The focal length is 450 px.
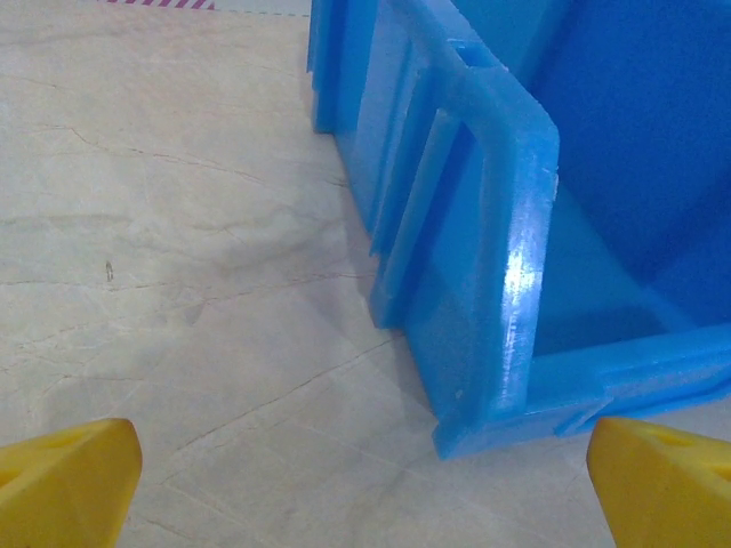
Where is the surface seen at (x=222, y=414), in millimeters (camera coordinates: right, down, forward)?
(-47, 48, 153)

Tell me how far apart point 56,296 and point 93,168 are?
0.077 meters

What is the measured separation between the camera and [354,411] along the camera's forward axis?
16.2 cm

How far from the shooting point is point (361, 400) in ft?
0.542

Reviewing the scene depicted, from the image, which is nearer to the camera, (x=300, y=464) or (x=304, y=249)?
(x=300, y=464)

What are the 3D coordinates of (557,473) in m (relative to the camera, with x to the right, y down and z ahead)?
(0.071, 0.071, 0.160)

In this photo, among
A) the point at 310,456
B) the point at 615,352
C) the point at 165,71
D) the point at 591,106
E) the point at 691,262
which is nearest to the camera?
the point at 615,352

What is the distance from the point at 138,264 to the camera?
0.187 meters

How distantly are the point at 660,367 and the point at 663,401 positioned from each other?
0.043 meters

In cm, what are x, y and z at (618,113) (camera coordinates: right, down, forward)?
(13.2, -8.3, 22.6)

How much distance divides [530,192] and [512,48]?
233 millimetres

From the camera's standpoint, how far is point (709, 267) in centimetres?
19.0

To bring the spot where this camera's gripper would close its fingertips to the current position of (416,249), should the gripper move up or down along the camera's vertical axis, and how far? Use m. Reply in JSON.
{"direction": "up", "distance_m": 0.044}

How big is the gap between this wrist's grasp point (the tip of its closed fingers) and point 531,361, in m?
0.054

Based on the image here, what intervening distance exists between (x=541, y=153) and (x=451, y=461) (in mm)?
112

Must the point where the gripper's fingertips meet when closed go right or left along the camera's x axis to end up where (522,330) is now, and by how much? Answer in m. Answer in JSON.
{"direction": "right", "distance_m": 0.037}

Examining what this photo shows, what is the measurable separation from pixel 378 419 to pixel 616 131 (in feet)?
0.623

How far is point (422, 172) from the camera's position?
4.89 inches

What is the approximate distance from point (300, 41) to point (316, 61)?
4.99 inches

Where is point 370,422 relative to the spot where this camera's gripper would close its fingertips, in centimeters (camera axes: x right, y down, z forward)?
(0.3, 1.7, 6.7)

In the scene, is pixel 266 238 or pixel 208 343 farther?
pixel 266 238

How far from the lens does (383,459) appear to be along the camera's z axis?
0.153 metres

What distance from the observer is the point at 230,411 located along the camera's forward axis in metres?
0.154

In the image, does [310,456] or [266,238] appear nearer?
[310,456]

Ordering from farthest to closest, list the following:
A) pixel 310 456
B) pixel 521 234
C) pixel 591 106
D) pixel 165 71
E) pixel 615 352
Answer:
1. pixel 165 71
2. pixel 591 106
3. pixel 310 456
4. pixel 615 352
5. pixel 521 234

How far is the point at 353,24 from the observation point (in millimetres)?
205

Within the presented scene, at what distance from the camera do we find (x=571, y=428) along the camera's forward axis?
0.142 meters
